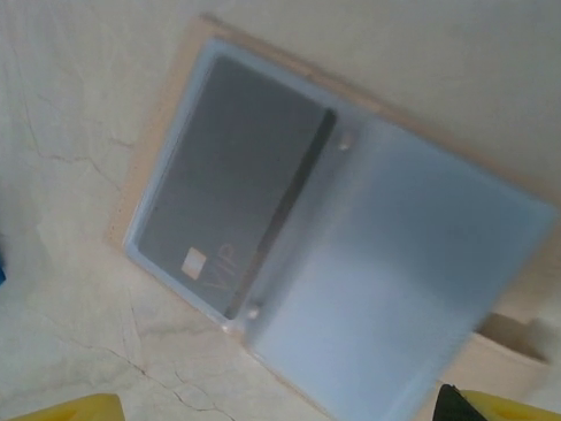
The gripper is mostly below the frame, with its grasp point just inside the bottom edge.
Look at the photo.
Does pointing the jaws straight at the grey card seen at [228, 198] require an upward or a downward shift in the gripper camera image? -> up
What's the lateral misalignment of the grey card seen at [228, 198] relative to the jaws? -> 1.9 cm left
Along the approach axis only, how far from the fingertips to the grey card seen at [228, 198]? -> approx. 9.2 cm
